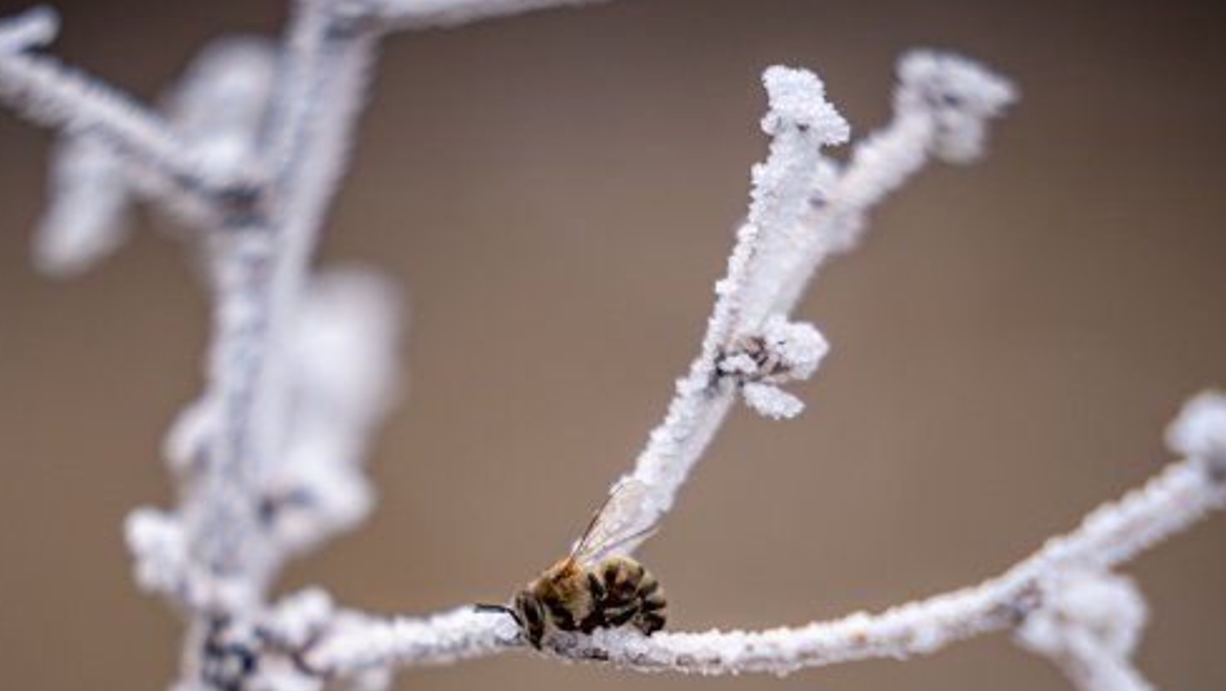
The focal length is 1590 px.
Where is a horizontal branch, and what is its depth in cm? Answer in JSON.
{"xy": [860, 626], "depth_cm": 12.0}
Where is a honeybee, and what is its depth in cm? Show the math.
Position in the image: (596, 579)
Edge pixels: (531, 644), (654, 523)
Size in the image = sqrt((654 - 531)^2 + (644 - 523)^2) = 173 px
True size ≈ 1.3 cm
Depth = focal length * true size / size in the image = 1590 * 1.3 / 173 = 11.9 cm
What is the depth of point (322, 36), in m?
0.152
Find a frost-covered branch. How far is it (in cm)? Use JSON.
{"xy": [1008, 601], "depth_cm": 12.1}
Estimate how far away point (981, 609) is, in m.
0.121
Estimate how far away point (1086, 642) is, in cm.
11.9
